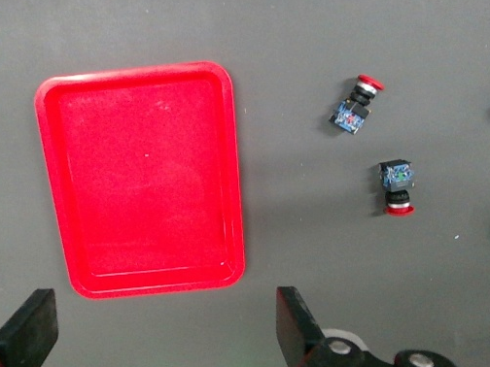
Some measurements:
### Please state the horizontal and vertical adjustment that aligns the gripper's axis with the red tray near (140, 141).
Left: 6.4 cm, then up: 7.0 cm

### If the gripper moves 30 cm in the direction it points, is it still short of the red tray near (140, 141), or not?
Yes

